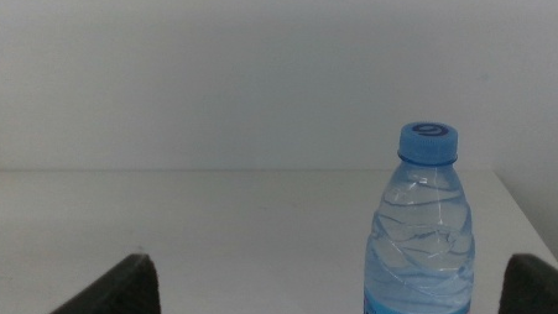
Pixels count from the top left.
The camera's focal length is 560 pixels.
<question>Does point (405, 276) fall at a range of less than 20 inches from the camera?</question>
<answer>Yes.</answer>
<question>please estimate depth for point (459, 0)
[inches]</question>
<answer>22.1 inches.</answer>
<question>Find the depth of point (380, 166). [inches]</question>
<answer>25.4 inches.</answer>
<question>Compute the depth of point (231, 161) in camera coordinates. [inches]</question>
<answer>25.6 inches.</answer>
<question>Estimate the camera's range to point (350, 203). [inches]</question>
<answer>22.9 inches.</answer>
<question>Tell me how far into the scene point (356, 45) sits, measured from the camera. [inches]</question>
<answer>23.1 inches.</answer>
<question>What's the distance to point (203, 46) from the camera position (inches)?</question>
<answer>23.4 inches.</answer>
